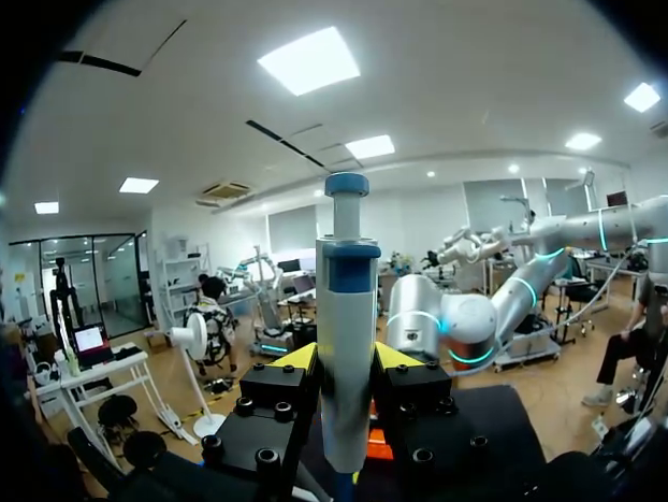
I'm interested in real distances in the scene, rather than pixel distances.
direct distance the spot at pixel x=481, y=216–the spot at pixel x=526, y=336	3.67 m
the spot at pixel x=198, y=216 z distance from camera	4.51 m
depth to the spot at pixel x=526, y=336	1.39 m
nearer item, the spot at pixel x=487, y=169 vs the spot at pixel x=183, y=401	The spot at pixel x=183, y=401
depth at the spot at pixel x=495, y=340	0.35 m
